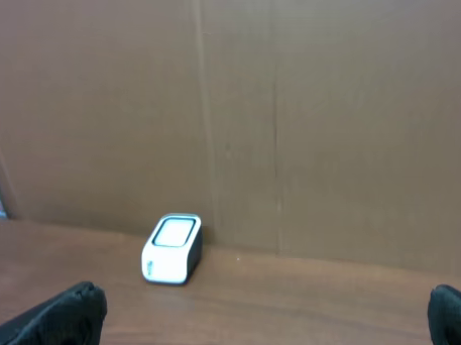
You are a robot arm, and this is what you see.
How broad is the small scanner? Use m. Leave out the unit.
0.109
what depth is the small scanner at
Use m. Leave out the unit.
0.600
